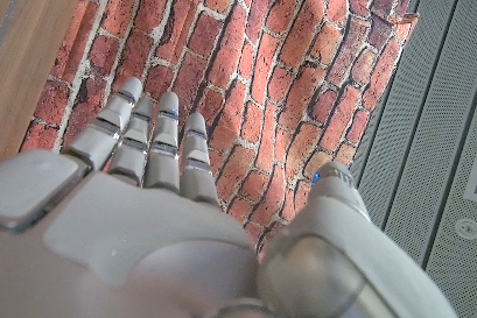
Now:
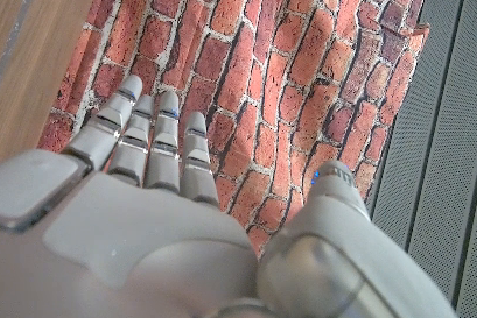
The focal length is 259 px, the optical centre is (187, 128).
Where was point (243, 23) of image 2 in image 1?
[236, 2]
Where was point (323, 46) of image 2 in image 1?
[313, 29]
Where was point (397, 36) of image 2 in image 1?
[385, 24]
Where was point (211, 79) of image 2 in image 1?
[203, 56]
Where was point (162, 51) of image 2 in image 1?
[157, 26]
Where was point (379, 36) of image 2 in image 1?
[368, 23]
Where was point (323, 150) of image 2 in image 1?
[307, 130]
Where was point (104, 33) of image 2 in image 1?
[100, 4]
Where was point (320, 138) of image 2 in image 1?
[305, 118]
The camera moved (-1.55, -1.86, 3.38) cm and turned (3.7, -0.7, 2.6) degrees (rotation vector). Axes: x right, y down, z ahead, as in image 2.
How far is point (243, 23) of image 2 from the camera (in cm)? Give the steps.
In image 1: (236, 2)
Lens distortion: small, but non-square pixels can throw off triangulation
Depth ≈ 59.9 cm
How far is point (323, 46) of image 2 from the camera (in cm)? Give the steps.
In image 1: (313, 29)
Lens distortion: small, but non-square pixels can throw off triangulation
Depth ≈ 66.0 cm
